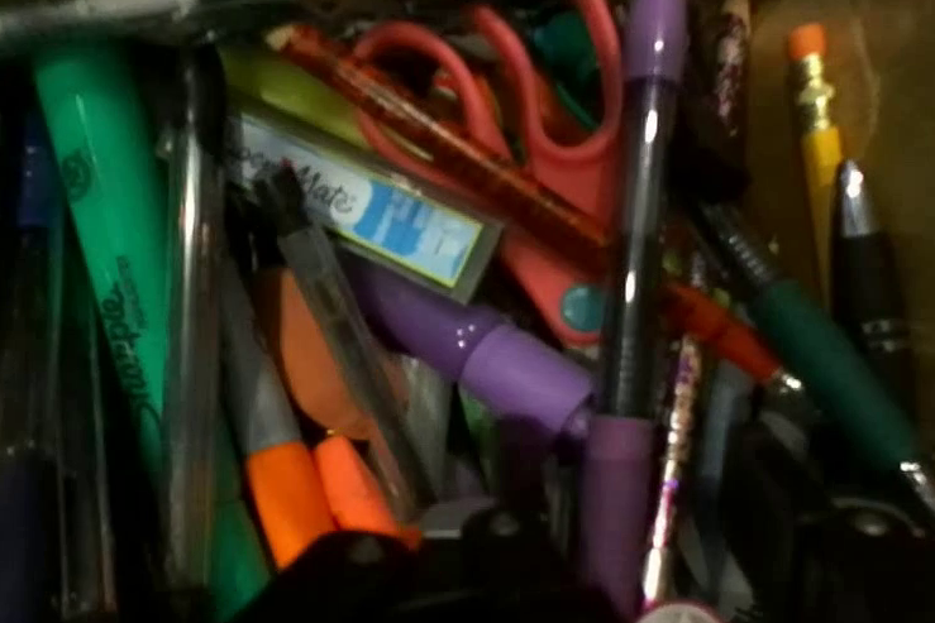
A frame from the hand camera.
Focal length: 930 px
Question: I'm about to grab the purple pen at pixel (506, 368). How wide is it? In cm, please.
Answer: approximately 1.5 centimeters

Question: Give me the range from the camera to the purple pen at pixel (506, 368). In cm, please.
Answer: approximately 17.0 centimeters

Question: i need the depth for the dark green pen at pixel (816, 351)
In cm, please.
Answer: approximately 16.2 centimeters

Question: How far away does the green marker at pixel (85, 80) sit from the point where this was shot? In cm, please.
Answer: approximately 16.8 centimeters

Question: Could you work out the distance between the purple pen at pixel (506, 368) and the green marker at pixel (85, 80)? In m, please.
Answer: approximately 0.092 meters

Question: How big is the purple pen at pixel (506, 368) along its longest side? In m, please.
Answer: approximately 0.056 meters

